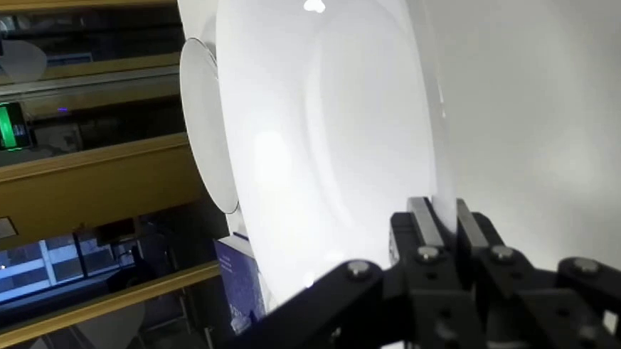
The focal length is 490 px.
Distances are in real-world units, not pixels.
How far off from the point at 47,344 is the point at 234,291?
2.975 m

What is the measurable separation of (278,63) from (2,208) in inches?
141.23

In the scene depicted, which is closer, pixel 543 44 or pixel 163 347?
pixel 543 44

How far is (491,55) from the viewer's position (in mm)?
269

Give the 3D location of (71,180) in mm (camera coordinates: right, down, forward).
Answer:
(-1566, 38, 3339)

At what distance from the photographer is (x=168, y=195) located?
4.028 m

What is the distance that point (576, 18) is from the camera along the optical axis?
0.221 meters

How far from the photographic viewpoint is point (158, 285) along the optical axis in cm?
348.0

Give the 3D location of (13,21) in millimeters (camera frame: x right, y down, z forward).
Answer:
(-1867, -968, 3235)

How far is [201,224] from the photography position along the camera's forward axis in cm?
441.5

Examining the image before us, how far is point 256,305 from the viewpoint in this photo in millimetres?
686

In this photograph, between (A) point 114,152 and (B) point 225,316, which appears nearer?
(A) point 114,152

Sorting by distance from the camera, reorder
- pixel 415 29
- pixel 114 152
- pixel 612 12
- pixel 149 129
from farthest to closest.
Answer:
pixel 149 129 > pixel 114 152 > pixel 612 12 > pixel 415 29

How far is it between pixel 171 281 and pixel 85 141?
1.280 metres

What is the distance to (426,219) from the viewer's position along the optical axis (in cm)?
15.4

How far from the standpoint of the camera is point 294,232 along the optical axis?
0.930 ft

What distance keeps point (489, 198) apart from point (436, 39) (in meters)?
0.105

